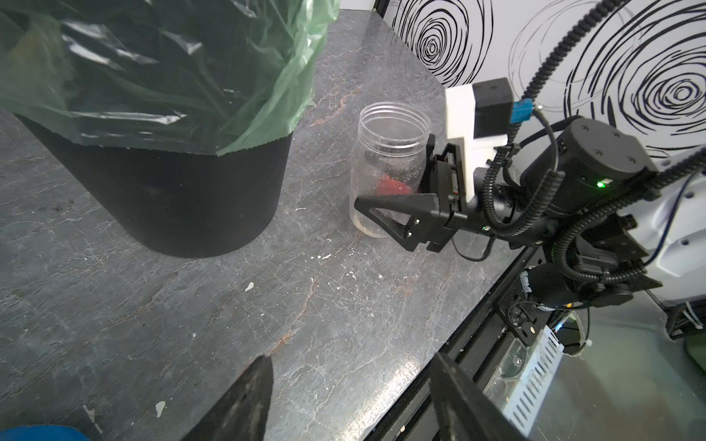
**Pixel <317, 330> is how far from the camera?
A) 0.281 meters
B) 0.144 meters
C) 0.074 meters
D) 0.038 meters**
A)

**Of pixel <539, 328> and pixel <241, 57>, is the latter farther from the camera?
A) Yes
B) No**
B)

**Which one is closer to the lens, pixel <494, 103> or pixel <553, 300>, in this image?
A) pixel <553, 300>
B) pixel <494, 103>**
B)

